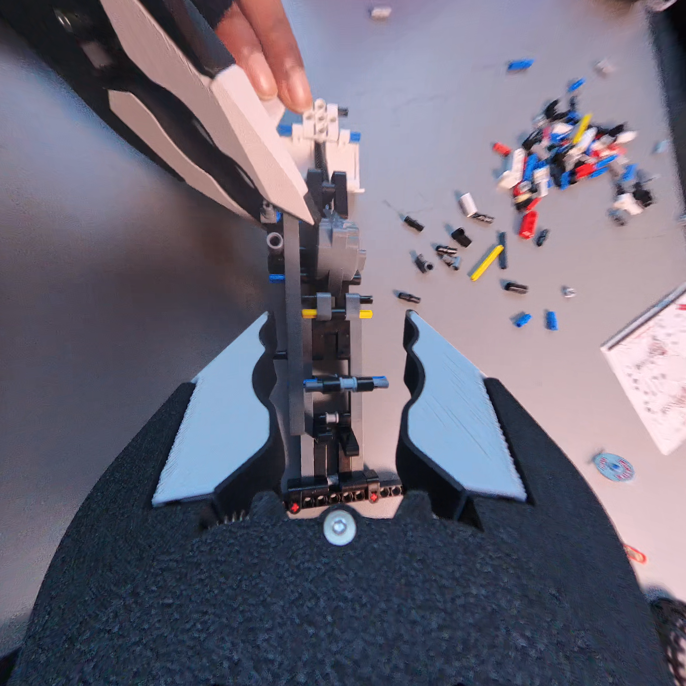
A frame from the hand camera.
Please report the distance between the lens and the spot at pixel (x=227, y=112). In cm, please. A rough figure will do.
11 cm
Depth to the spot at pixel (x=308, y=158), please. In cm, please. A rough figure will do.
20 cm
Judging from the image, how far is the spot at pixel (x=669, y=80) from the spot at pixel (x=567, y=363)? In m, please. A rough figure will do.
0.35 m
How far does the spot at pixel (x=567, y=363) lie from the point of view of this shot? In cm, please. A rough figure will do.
24 cm
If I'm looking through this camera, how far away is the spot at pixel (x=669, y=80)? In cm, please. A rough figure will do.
31 cm
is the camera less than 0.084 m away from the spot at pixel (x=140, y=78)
No
